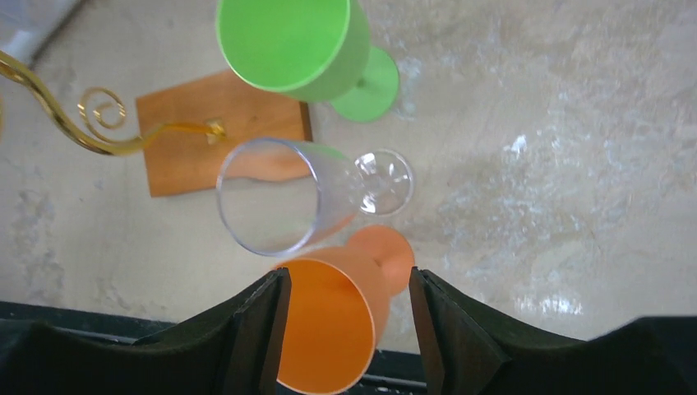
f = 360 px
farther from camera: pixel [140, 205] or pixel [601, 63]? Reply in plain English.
Between pixel [140, 205] and pixel [601, 63], the greater distance from the camera belongs to pixel [140, 205].
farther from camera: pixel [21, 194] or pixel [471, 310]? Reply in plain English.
Between pixel [21, 194] and pixel [471, 310], the greater distance from the camera belongs to pixel [21, 194].
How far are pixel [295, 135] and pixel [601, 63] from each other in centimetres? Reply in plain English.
From pixel [295, 135] to pixel [601, 63] it is 27.8 cm.
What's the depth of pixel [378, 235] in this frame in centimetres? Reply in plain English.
From the look of it, pixel [378, 235] is 35.7 cm from the camera.
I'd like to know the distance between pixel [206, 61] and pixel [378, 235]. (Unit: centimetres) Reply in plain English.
The direct distance between pixel [206, 61] and pixel [378, 235] works out to 28.2 cm.
